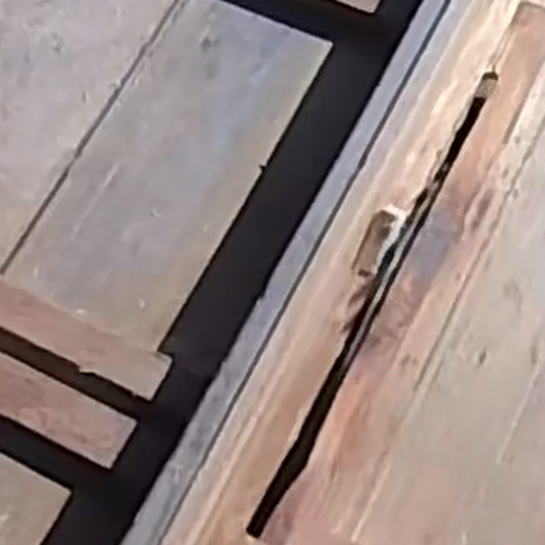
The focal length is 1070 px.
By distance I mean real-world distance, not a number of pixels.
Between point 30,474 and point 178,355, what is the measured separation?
0.281 ft

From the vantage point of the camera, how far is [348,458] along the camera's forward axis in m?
0.496

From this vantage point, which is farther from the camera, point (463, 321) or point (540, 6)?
point (540, 6)

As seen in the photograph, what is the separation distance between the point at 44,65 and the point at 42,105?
0.089 ft

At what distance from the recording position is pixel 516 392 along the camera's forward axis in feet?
1.650

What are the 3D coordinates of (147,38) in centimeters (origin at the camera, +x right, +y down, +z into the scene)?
(-7.0, -13.1, 59.2)

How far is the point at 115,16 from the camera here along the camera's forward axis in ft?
1.967

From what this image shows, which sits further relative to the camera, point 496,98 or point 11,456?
point 496,98

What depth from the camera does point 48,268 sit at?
1.760ft

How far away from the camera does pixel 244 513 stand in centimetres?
48.7

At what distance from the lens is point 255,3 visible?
594mm

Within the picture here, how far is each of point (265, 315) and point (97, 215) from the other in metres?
0.130

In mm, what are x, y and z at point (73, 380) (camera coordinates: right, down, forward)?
(-91, 49, 496)

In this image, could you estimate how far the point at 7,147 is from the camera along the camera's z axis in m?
0.567

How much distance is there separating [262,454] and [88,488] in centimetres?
7.8

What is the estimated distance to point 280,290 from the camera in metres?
0.471

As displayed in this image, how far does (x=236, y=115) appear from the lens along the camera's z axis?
0.568 metres

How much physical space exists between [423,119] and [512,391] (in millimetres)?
150

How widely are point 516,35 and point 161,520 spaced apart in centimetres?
32.5

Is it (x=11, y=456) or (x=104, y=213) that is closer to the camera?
(x=11, y=456)

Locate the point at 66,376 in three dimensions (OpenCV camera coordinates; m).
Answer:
(-0.095, 0.047, 0.497)
